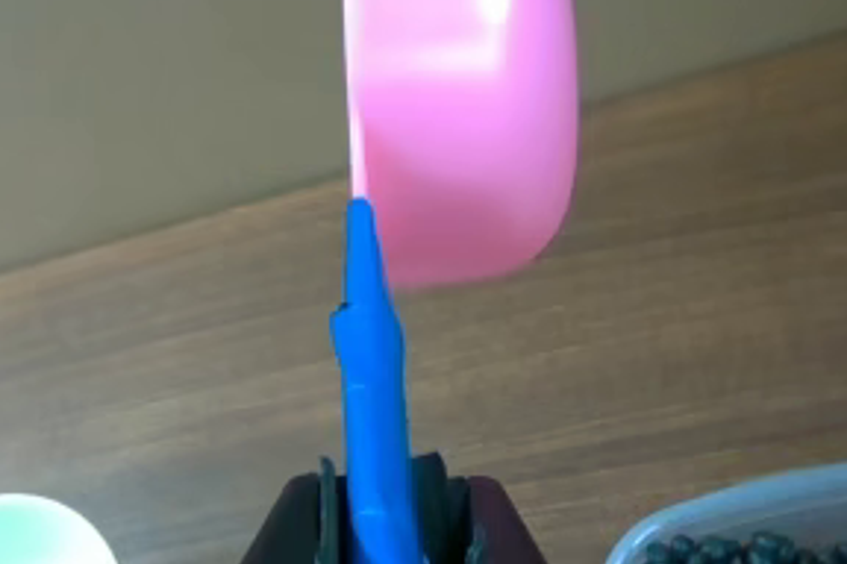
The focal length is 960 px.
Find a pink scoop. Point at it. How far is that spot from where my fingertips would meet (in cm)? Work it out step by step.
Where the fingertips would meet: pixel (399, 524), depth ≈ 9.5 cm
Pink scoop: pixel (460, 13), depth ≈ 12.8 cm
Ahead = object depth − fingertip depth = 12.8 − 9.5 = 3.3 cm
Right of the fingertips ≈ 0.8 cm
Down from the fingertips ≈ -5.7 cm
Distance = √(ahead² + right² + down²) = √(3.3² + 0.8² + (-5.7)²) = 6.6 cm
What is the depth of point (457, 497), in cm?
8.5
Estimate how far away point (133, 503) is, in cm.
51.2
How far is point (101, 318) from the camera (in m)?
0.61
